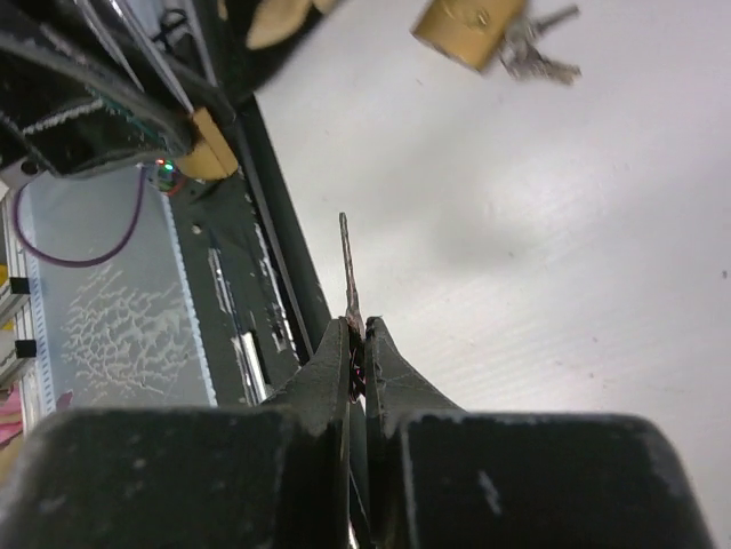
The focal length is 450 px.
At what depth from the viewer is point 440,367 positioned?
308 mm

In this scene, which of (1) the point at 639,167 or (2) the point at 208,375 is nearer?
(1) the point at 639,167

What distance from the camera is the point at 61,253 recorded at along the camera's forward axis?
65.7cm

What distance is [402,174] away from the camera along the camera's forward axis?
0.34 m

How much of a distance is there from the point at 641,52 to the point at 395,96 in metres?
0.16

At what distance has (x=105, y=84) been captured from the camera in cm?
14.7

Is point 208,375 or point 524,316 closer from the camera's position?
point 524,316

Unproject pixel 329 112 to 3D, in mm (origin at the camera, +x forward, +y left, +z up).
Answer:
(382, 31, 140)

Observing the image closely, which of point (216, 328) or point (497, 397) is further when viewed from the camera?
point (216, 328)

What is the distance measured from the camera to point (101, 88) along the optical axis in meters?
0.15

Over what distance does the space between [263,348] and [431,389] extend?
0.34 m

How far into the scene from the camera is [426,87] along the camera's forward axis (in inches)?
12.98

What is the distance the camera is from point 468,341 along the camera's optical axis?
298mm

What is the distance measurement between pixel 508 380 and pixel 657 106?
179mm

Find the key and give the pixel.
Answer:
(346, 269)

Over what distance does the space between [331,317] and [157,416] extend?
335mm

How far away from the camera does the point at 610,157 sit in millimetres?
257

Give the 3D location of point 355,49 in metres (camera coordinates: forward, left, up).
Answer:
(0.371, 0.008, 0.189)
